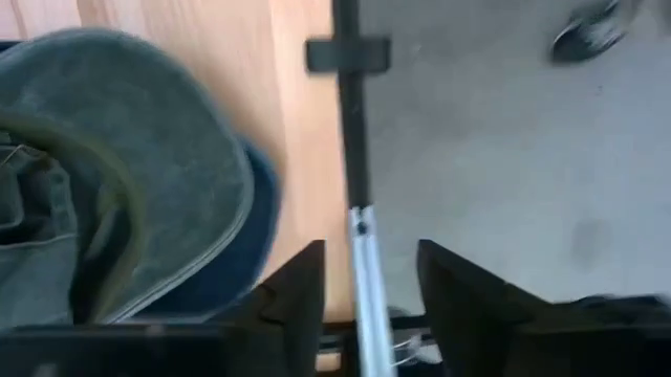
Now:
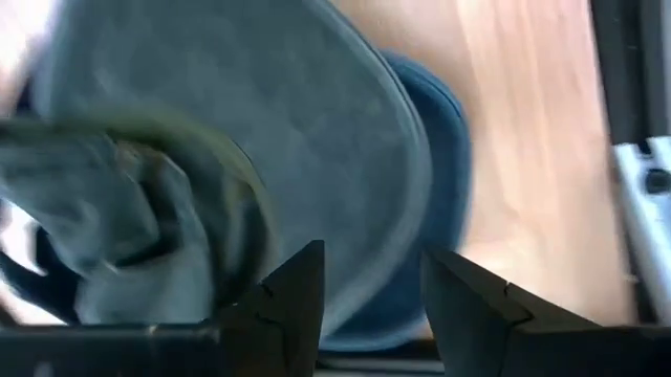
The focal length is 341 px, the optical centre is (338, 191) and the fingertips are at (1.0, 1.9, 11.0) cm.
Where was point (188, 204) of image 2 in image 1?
[67, 201]
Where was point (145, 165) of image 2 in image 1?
[30, 162]
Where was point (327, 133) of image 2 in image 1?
[194, 171]
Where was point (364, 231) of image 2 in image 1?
[210, 231]
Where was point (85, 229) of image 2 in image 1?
out of view
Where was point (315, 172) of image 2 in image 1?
[182, 193]
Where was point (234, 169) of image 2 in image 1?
[115, 180]
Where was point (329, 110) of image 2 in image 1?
[199, 158]
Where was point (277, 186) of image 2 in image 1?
[153, 198]
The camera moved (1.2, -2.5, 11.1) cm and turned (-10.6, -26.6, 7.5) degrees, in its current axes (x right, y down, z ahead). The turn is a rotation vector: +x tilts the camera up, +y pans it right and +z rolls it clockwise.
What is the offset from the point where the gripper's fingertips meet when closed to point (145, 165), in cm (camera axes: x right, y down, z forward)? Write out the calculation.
Same point in image 1: (30, 162)
Lens distortion: small
Corrected for the turn = (30, 162) rotated by (10.6, 26.6, -7.5) degrees = (236, 134)
Shift in x = 236 − 145 = 91 px
Pixels from centre = 236 − 338 = -102 px
Depth = (focal length × move right − pixels from centre × move ahead) / shift = (341 × 1.2 − (-102) × 11.1) / 91 = (409.2 − (-1132.2)) / 91 = 1541.4 / 91 = 16.9 cm
Right of the camera = (x − centre x) × depth / focal length = (145 − 338) × 16.9 / 341 = -9.6 cm
Down from the camera = (y − centre y) × depth / focal length = (165 − 191) × 16.9 / 341 = -1.3 cm
Offset = (right, down, depth) − fingertips = (-9.6, -1.3, 16.9) − (1.0, 1.9, 11.0) = (-10.6, -3.2, 5.9) cm
Between the fingers? no
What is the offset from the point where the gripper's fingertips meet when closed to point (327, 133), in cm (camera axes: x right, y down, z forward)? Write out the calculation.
Same point in image 1: (194, 171)
Lens distortion: small, but the point shifts too little to triangulate reliably
Depth by eye ≈ 13.6 cm
Right of the camera = (x − centre x) × depth / focal length = (327 − 338) × 13.6 / 341 = -0.4 cm
Down from the camera = (y − centre y) × depth / focal length = (133 − 191) × 13.6 / 341 = -2.3 cm
Offset = (right, down, depth) − fingertips = (-0.4, -2.3, 13.6) − (1.0, 1.9, 11.0) = (-1.4, -4.2, 2.6) cm
Between the fingers? no
